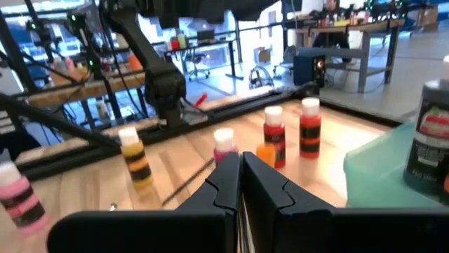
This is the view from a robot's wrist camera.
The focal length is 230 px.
### So in this shot, is the yellow-orange bottle located at (x=133, y=148) right or left of the pink bottle located at (x=223, y=134)?
left

### Quick check: is the yellow-orange bottle located at (x=133, y=148) narrow enough for fingers that open to 0.07 meters? Return a boolean.
true

